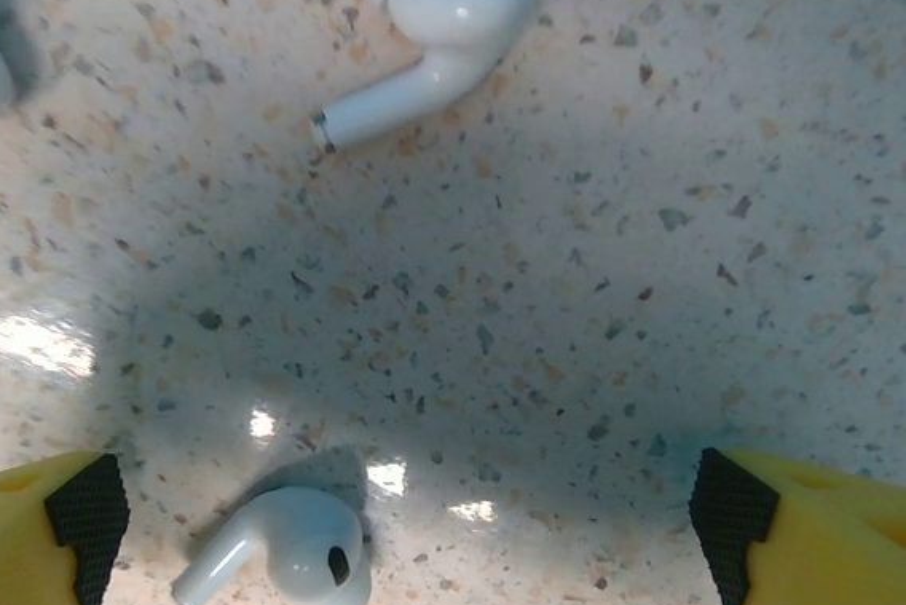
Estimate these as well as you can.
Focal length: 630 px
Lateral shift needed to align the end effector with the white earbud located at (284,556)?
Left: 0.7 inches

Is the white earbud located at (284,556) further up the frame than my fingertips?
No

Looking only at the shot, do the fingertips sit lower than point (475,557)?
No

